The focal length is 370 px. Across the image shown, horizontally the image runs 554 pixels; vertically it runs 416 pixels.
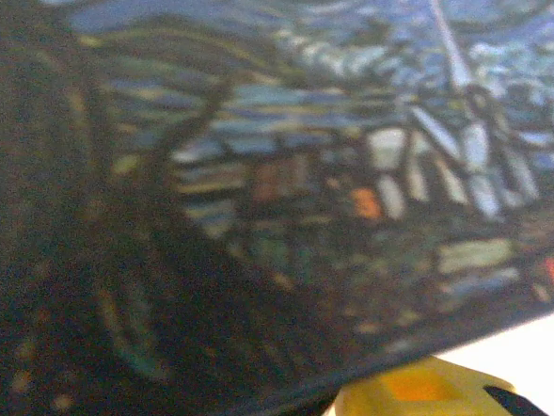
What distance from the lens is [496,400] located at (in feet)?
0.197

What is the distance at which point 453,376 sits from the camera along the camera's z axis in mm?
67

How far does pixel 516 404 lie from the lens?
0.059 meters

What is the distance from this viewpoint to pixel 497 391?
63 millimetres
